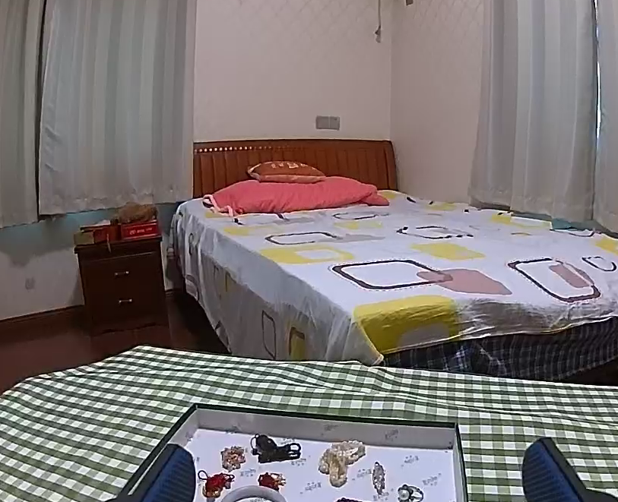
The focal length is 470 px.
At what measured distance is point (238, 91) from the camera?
277.3 cm

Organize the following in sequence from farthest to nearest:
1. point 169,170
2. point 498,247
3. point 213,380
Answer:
point 169,170
point 498,247
point 213,380

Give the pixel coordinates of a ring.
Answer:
(408, 494)

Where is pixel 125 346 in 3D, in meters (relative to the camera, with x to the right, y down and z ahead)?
(-0.909, 0.438, 2.127)

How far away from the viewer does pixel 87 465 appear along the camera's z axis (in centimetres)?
47.5

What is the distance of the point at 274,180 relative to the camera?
99.81 inches

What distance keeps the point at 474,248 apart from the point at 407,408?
0.899m

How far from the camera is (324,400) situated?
2.037 ft

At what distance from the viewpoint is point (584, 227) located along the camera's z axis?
181.6 centimetres

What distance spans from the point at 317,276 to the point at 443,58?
2206mm

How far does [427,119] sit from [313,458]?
2707 mm

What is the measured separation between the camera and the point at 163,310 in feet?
7.874

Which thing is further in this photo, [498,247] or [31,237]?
[31,237]

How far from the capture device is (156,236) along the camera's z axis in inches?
91.09

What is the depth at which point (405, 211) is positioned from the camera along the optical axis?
2.273 metres

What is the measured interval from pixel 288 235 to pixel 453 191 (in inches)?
57.77

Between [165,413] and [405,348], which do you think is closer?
[165,413]

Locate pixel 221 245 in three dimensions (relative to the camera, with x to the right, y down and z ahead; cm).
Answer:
(-31.8, -2.4, 168.5)
